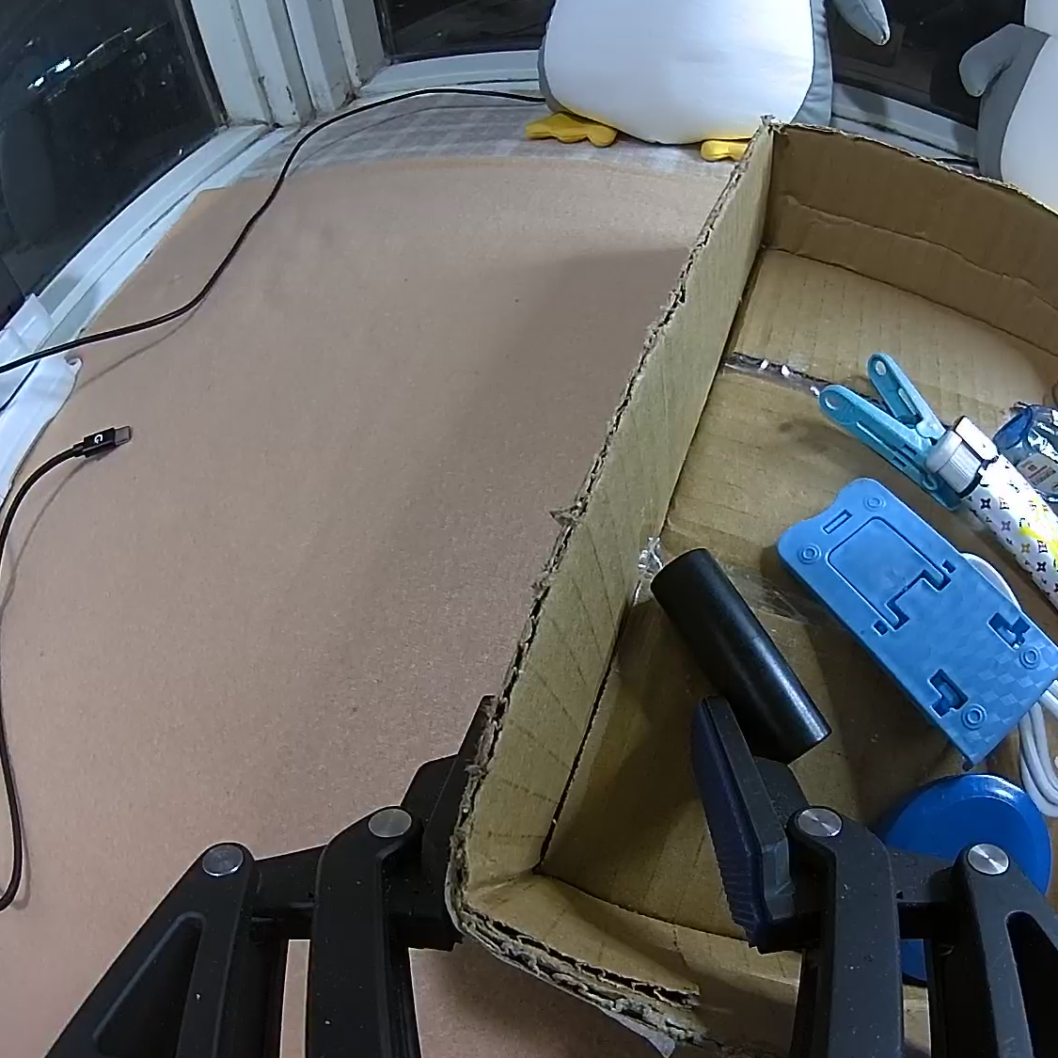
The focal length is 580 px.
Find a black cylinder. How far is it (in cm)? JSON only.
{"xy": [781, 722], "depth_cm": 11.3}
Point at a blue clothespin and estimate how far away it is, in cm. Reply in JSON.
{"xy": [901, 429], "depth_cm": 15.2}
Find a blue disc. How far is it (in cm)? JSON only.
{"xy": [948, 815], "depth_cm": 10.1}
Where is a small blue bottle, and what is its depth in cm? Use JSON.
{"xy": [1042, 442], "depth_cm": 14.0}
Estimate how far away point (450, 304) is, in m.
0.205
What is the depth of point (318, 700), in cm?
13.7
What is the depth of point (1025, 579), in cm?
14.0
